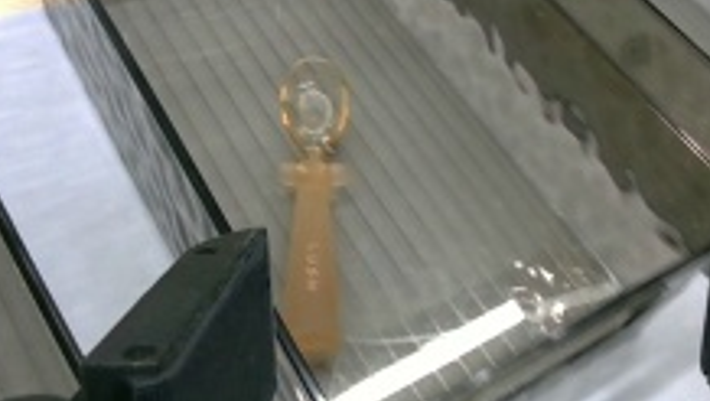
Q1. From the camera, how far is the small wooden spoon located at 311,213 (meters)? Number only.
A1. 0.26

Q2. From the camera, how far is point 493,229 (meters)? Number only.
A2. 0.29

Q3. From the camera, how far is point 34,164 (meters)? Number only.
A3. 0.28

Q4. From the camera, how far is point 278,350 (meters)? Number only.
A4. 0.17

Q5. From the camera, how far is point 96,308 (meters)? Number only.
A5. 0.24

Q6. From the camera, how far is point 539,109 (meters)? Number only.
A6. 0.29

